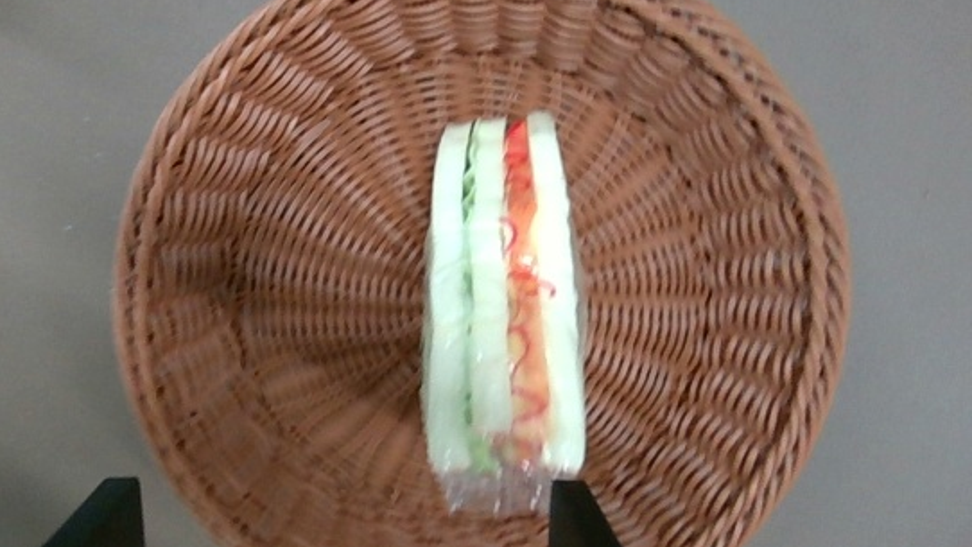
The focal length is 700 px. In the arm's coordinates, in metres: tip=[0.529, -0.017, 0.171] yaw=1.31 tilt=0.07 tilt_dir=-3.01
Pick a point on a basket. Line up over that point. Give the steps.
Basket: pixel (235, 366)
Going straight down, the gripper lands at: (383, 343)
Error right in the image ≈ -0.070 m
Error up in the image ≈ -0.010 m
Image right, in the arm's axes = (cos(yaw), sin(yaw)) = (cos(1.31), sin(1.31)) = (0.258, 0.966)
Image up, in the arm's axes = (-sin(yaw), cos(yaw)) = (-0.966, 0.258)
Move = error right × image right + error up × image up = -0.070 × (0.258, 0.966) + (-0.010) × (-0.966, 0.258) = (-0.008, -0.070) m
Target = tip + move = (0.529, -0.017) + (-0.008, -0.070) = (0.521, -0.087) m
Length of the move = √((-0.008)² + (-0.070)²) = 0.070 m
Lined up already (within 0.02 m)? 0.070 ≥ 0.02, so no
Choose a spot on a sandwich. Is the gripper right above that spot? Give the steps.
Sandwich: pixel (508, 302)
Going straight down, the gripper lands at: (383, 343)
Error right in the image ≈ 0.046 m
Error up in the image ≈ 0.033 m
Image right, in the arm's axes = (cos(yaw), sin(yaw)) = (cos(1.31), sin(1.31)) = (0.258, 0.966)
Image up, in the arm's axes = (-sin(yaw), cos(yaw)) = (-0.966, 0.258)
Move = error right × image right + error up × image up = 0.046 × (0.258, 0.966) + 0.033 × (-0.966, 0.258) = (-0.020, 0.053) m
Target = tip + move = (0.529, -0.017) + (-0.020, 0.053) = (0.509, 0.036) m
Length of the move = √((-0.020)² + 0.053²) = 0.057 m
Lined up (within 0.02 m)? 0.057 ≥ 0.02, so no
